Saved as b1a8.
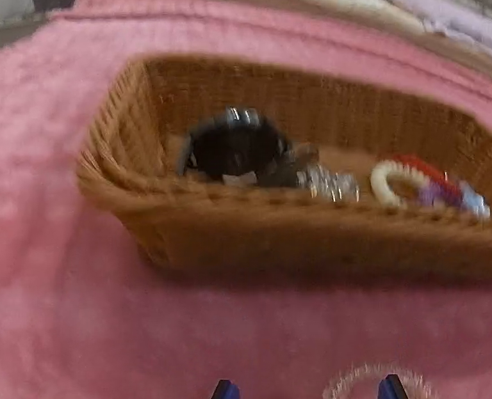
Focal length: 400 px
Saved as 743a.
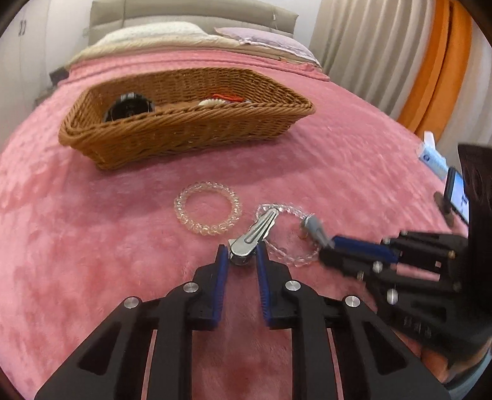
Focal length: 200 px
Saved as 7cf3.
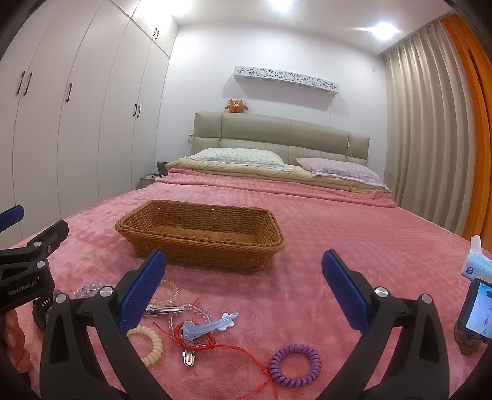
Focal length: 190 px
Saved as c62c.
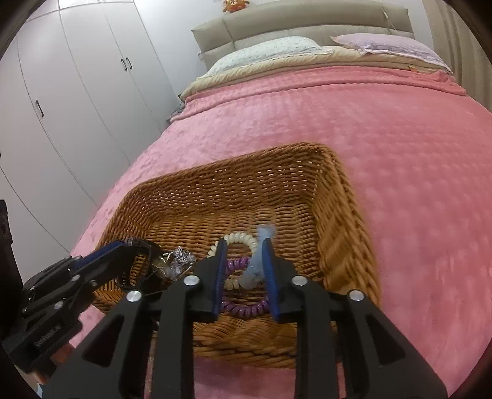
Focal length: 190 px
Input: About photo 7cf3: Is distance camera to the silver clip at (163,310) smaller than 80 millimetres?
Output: no
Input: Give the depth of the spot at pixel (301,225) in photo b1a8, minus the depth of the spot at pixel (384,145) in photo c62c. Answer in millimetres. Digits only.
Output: -106
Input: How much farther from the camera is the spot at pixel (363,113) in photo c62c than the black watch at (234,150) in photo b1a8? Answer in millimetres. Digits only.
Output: 141
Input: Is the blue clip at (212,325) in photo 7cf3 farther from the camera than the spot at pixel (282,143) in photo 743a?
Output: no
